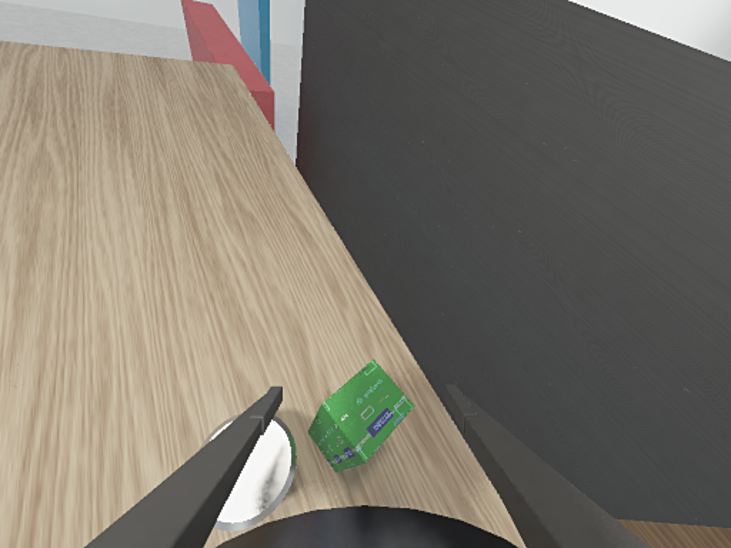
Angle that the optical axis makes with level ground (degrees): 49 deg
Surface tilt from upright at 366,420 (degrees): 90 deg
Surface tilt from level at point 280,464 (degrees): 0 deg
